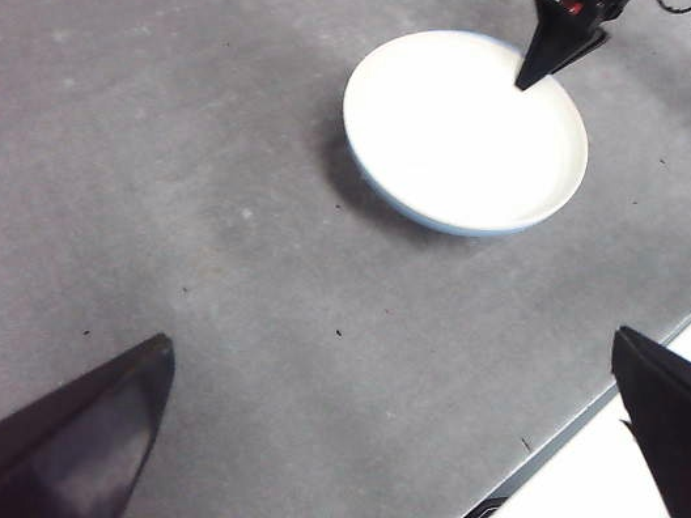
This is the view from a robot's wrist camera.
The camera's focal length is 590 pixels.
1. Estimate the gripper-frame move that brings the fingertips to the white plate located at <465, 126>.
Right by 6.3 centimeters; down by 5.3 centimeters; forward by 43.4 centimeters
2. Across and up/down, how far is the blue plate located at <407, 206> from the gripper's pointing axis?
Right by 0.8 centimeters; down by 9.7 centimeters
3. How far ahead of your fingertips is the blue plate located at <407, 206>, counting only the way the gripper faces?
Approx. 34.2 centimeters
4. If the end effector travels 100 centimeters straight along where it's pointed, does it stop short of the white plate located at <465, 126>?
No
